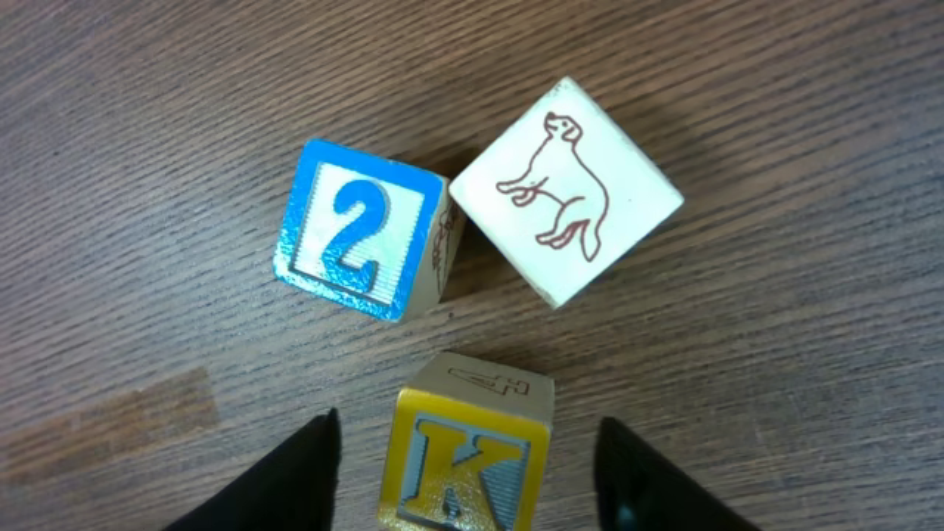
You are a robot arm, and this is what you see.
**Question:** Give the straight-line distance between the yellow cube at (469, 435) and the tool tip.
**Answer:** Close to 0.3 in.

